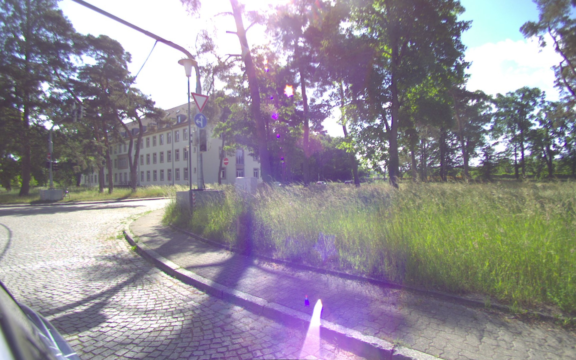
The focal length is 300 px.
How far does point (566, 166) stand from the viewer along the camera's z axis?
251 feet

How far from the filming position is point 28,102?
31303 millimetres

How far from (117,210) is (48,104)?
16.6 m

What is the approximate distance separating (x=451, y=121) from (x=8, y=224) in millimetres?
21689

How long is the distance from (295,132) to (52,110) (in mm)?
22125

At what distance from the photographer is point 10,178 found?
55.8m

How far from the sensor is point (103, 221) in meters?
12.2

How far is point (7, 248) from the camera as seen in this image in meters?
6.94

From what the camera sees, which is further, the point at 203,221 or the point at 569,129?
the point at 569,129

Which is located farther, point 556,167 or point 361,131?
point 556,167

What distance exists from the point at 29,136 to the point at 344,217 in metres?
33.1

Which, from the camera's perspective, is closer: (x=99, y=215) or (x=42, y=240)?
(x=42, y=240)

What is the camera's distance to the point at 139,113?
28.9 m

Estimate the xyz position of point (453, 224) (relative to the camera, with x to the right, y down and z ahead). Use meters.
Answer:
(2.45, 0.64, 4.32)

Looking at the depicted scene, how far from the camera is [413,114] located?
21.9m

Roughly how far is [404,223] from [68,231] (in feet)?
33.0

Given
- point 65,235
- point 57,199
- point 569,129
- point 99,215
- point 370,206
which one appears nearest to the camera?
point 370,206

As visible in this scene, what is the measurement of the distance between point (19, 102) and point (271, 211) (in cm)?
3276

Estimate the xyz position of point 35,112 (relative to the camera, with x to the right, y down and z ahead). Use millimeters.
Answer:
(-26390, -6841, 31806)

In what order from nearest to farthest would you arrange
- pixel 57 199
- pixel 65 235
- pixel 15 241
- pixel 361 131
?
pixel 15 241
pixel 65 235
pixel 361 131
pixel 57 199

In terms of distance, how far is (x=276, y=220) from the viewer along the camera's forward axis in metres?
6.82

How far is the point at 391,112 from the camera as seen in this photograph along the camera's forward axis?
19.7 meters

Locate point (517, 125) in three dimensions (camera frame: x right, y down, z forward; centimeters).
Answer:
(6247, -1395, 7987)
